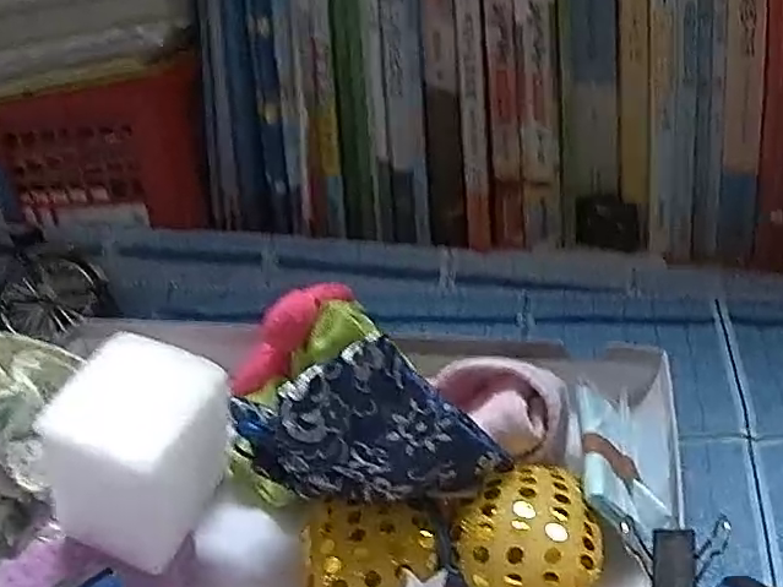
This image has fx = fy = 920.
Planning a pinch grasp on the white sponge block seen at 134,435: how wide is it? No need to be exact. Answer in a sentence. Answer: The real width of the white sponge block seen at 134,435 is roughly 7 centimetres.
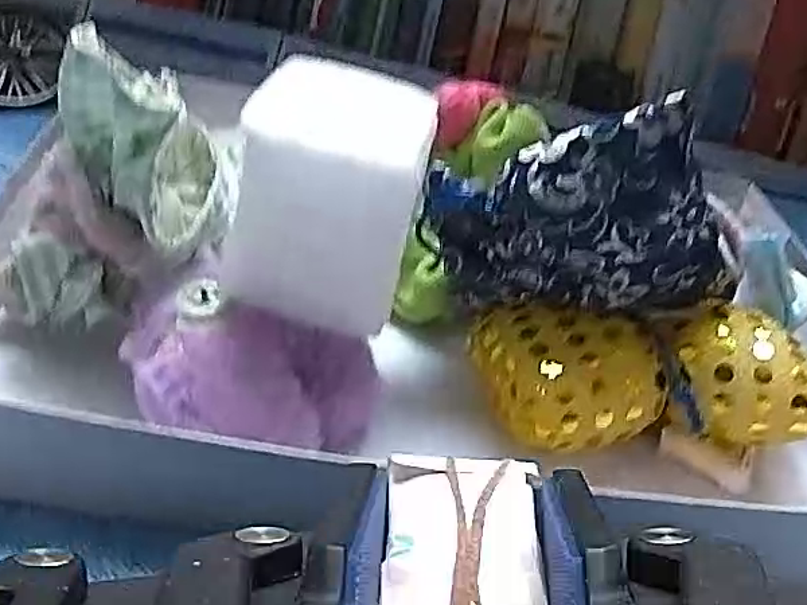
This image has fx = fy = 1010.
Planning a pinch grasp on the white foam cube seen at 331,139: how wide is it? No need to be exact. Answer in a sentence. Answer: The real width of the white foam cube seen at 331,139 is roughly 5 centimetres.
